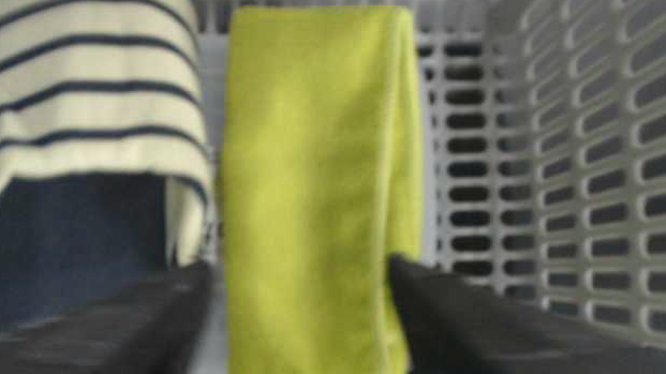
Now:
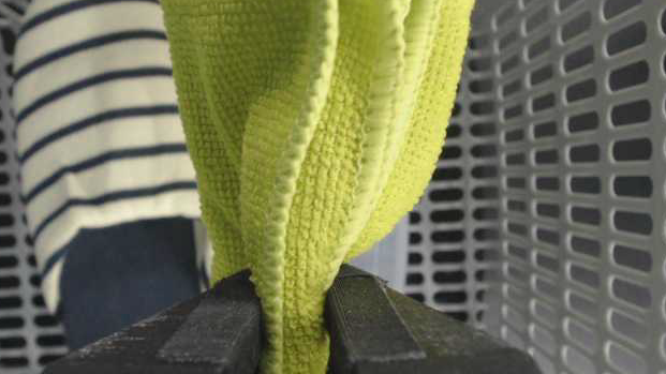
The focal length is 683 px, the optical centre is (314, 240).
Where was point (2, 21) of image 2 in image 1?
out of view
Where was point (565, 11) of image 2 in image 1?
out of view
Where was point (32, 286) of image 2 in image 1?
out of view
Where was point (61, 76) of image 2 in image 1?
out of view
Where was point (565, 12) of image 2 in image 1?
out of view
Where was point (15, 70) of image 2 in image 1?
out of view
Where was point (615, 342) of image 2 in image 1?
out of view
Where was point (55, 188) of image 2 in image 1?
out of view
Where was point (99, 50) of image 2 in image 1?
out of view
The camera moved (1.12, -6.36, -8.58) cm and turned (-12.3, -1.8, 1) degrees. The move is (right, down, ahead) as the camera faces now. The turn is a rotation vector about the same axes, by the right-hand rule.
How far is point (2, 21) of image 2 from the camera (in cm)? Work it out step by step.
Same point in image 1: out of view, so can't triangulate
Depth by eye ≈ 37.4 cm
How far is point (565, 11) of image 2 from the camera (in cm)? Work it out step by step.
Same point in image 1: out of view, so can't triangulate
Depth by eye ≈ 30.8 cm
